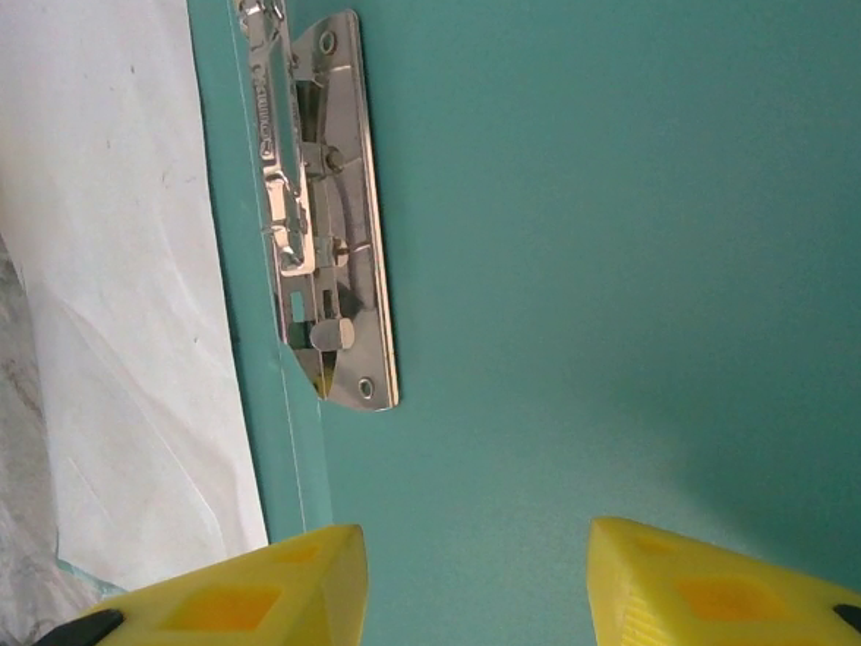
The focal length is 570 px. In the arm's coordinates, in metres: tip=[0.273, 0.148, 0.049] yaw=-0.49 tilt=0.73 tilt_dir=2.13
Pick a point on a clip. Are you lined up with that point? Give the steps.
Clip: at (330, 229)
Where the gripper would land if lowered vertically: (572, 486)
Error right in the picture ≈ -0.065 m
Error up in the picture ≈ 0.057 m
Picture right, in the arm's axes = (cos(yaw), sin(yaw)) = (cos(-0.49), sin(-0.49)) = (0.882, -0.471)
Picture up, in the arm's axes = (-sin(yaw), cos(yaw)) = (0.471, 0.882)
Move = error right * picture right + error up * picture up = -0.065 * (0.882, -0.471) + 0.057 * (0.471, 0.882) = (-0.030, 0.081) m
Target = tip + move = (0.273, 0.148) + (-0.030, 0.081) = (0.243, 0.229) m
Distance to move = sqrt((-0.030)^2 + 0.081^2) = 0.086 m
Lined up (within 0.02 m)? 0.086 >= 0.02, so no
